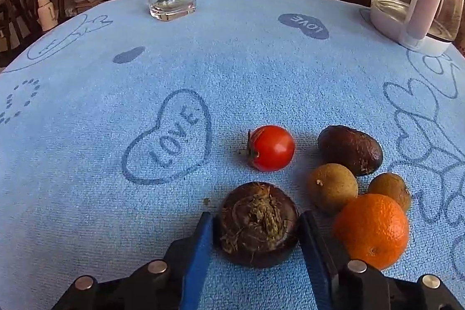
In standard image coordinates, where y grows downward, which of the orange seen at x=373, y=224 or the tomato seen at x=272, y=146 has the smaller y value? Format: JSON
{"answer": "the tomato"}

Suppose the lens faces north horizontally: is the dark oval fruit seen at x=345, y=146 more to the east or west of the image centre? Format: JSON
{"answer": "east"}

In OpenGL-style texture coordinates with v = 0 at the bottom of the image, which has the greater v, the orange seen at x=373, y=224 or the tomato seen at x=272, y=146? Format: JSON
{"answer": "the tomato"}

After an up-down flip of the picture, where would the tomato seen at x=272, y=146 sit relative to the orange seen at x=373, y=224: right or left? Format: JSON
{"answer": "left"}

Which side of the tomato seen at x=272, y=146, left or right from the camera's view, can a gripper come in from sideways with no risk of bumping the dark oval fruit seen at x=345, y=146? Format: JSON
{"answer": "left"}

